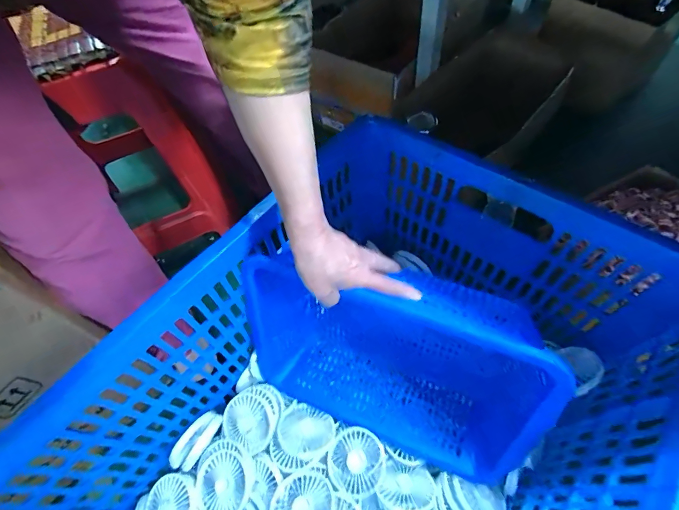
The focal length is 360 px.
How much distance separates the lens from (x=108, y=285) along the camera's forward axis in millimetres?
489

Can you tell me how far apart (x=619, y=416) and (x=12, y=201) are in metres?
0.679

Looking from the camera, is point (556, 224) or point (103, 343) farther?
point (556, 224)

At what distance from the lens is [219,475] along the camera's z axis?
0.519 metres

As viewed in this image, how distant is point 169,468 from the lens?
0.538m

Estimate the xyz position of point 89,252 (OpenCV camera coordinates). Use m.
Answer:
(-0.289, -0.003, 0.416)

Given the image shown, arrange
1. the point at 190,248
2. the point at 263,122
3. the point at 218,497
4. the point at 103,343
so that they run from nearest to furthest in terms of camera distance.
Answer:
1. the point at 263,122
2. the point at 103,343
3. the point at 218,497
4. the point at 190,248

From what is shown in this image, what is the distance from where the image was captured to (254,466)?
53.9cm

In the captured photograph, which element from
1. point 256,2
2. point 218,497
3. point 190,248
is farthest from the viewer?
point 190,248

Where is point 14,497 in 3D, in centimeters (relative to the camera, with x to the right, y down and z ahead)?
(-31.0, 23.1, 34.2)

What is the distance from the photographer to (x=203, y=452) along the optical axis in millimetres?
540

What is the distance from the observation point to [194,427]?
53.1 cm

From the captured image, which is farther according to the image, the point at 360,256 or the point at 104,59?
the point at 104,59

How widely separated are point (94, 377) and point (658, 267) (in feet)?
1.985

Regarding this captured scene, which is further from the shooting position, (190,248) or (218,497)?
(190,248)

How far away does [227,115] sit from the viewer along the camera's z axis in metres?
0.594

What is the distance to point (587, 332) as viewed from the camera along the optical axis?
54.1 cm

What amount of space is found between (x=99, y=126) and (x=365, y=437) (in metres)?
0.779

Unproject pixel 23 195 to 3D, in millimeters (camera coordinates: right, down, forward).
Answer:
(-313, -59, 355)

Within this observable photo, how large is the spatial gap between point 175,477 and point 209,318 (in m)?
0.257

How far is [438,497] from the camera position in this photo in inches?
20.10

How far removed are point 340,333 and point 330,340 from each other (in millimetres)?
22

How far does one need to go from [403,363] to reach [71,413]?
442mm
